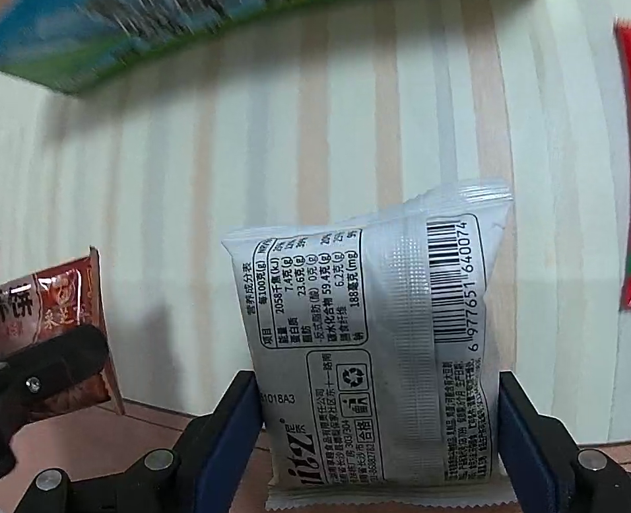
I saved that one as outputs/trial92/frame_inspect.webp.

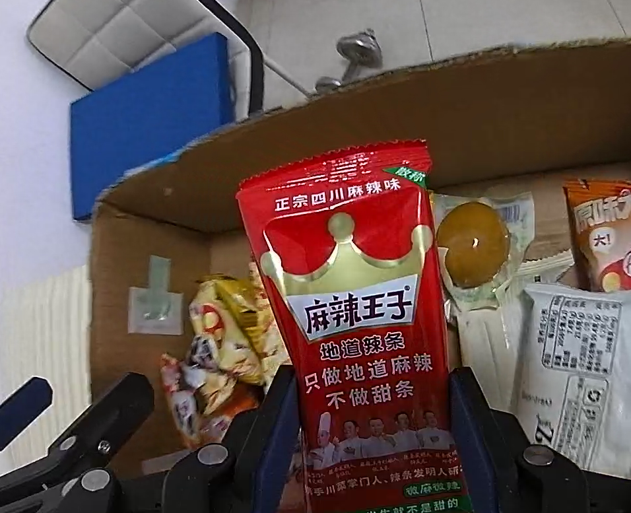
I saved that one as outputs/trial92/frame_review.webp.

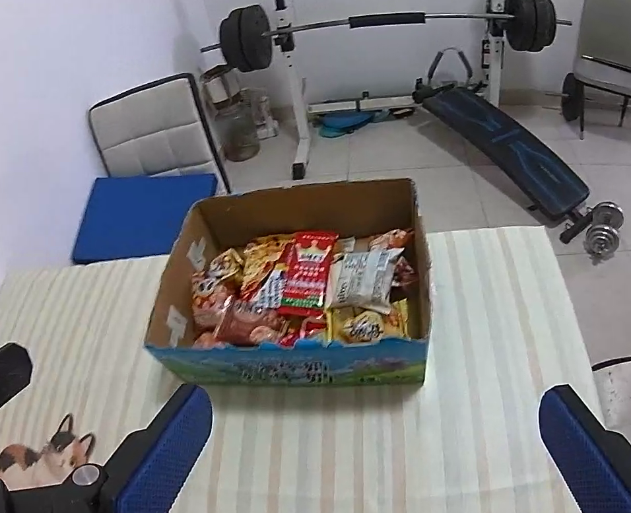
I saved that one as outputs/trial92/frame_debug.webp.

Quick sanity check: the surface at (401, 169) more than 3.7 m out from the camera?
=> nope
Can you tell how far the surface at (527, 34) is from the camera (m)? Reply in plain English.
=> About 1.341 m.
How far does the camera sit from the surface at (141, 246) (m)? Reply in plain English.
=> I'd estimate 1.049 m.
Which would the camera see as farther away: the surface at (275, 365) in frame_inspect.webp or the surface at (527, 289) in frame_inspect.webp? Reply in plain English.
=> The surface at (527, 289) in frame_inspect.webp is further away.
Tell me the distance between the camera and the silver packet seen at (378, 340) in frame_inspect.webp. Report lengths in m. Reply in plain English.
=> About 0.103 m from the camera.
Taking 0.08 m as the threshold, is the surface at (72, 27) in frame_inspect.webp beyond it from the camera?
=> yep
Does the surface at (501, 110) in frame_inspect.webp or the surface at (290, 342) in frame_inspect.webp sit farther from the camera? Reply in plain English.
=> It's the surface at (501, 110) in frame_inspect.webp.
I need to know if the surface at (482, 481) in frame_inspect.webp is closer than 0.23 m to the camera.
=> yep
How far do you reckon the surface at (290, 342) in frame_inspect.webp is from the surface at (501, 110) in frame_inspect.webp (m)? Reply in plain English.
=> approx 0.144 m
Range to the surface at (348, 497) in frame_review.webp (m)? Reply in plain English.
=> That's 0.096 m.
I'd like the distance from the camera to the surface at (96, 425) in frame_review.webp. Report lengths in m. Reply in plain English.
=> 0.113 m.
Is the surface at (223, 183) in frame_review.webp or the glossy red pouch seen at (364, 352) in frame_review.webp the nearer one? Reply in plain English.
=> Should be the glossy red pouch seen at (364, 352) in frame_review.webp.
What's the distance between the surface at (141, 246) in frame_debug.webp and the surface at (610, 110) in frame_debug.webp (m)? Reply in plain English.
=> It's about 2.477 m.
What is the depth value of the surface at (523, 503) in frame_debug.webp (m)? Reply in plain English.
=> 0.330 m.
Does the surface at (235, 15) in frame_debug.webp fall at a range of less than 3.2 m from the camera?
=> yep
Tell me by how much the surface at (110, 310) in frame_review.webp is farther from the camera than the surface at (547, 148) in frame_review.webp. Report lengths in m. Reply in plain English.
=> Close to 0.057 m.
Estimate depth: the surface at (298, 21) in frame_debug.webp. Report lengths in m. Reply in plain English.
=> I'd estimate 1.807 m.
